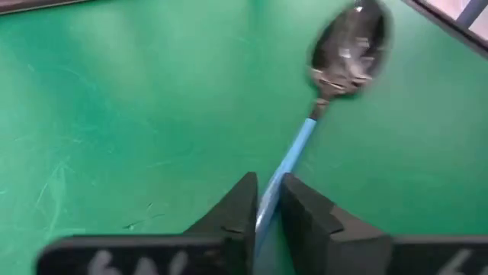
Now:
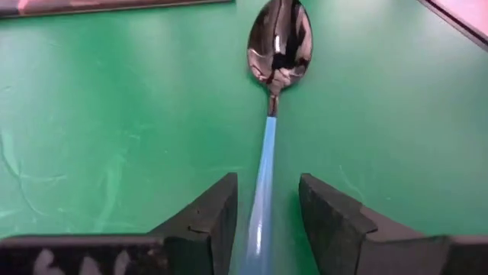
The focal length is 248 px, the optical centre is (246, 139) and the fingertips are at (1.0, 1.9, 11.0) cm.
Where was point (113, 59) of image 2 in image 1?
[47, 60]
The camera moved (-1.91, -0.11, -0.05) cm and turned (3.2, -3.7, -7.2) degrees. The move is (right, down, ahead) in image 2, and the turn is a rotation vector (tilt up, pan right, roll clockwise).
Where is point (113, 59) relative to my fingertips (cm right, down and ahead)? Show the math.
Match in image 1: (47, 60)
Lens distortion: small
Without the rotation = (47, 60) rotated by (-3.2, 3.7, 7.2) degrees = (85, 57)
Disparity in x = 85 - 113 = -28 px
Pixels from centre = 85 - 246 = -161 px
Depth = (focal length * move right - pixels from centre * move ahead) / disparity = (248 * (-1.91) - (-161) * (-0.05)) / (-28) = (-473.68 - 8.05) / (-28) = -481.73 / (-28) = 17.2 cm
Right of the camera = (x - centre x) * depth / focal length = (113 - 246) * 17.2 / 248 = -9.2 cm
Down from the camera = (y - centre y) * depth / focal length = (59 - 139) * 17.2 / 248 = -5.5 cm
From the fingertips = (right, down, depth) - fingertips = (-9.2, -5.5, 17.2) - (1.0, 1.9, 11.0) = (-10.2, -7.4, 6.2) cm
Between the fingers? no
